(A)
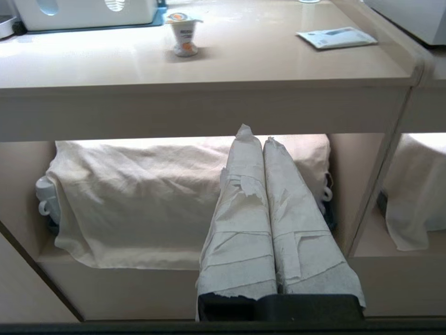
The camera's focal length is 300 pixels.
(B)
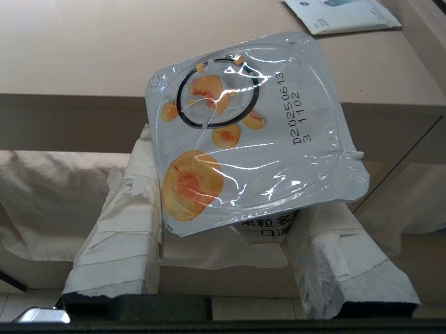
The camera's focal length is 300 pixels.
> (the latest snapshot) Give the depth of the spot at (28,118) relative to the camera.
11.9 inches
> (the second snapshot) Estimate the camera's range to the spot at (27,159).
23.6 inches
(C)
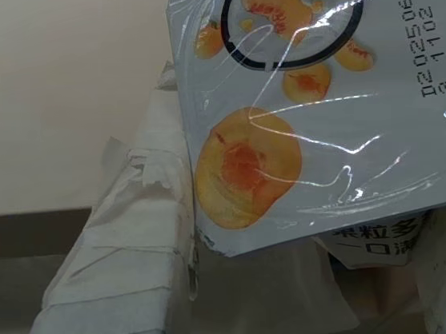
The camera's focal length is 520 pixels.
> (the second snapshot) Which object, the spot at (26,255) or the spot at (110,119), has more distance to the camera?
The spot at (26,255)
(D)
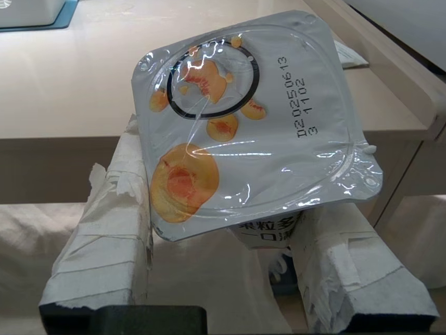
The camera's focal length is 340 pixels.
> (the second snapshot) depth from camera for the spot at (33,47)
12.6 inches
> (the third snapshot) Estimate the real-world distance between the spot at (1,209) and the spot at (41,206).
0.9 inches
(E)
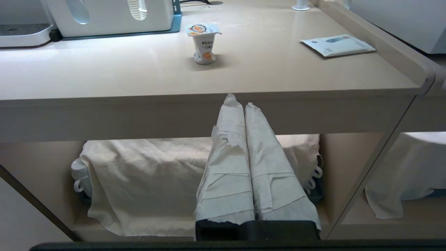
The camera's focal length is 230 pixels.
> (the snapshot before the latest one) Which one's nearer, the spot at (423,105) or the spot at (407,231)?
The spot at (423,105)
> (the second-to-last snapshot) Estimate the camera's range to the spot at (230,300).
25.6 inches
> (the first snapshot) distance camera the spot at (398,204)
30.4 inches
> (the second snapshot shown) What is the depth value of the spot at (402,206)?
26.7 inches
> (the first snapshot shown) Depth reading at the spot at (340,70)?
17.9 inches
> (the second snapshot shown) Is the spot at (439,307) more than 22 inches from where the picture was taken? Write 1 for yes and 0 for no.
1
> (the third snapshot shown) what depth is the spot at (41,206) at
11.7 inches
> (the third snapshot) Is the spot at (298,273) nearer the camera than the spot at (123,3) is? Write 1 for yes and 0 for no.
0
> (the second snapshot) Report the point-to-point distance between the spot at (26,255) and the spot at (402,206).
33.4 inches
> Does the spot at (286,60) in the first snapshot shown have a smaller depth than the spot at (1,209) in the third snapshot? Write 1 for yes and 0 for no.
0
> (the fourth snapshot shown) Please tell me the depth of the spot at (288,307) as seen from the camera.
27.9 inches
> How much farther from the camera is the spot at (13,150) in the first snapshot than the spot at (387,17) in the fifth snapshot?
9.0 inches
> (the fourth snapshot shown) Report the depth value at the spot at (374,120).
14.0 inches
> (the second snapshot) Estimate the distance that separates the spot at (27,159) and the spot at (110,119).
16.4 inches
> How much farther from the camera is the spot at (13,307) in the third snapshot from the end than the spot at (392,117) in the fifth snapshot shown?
12.5 inches
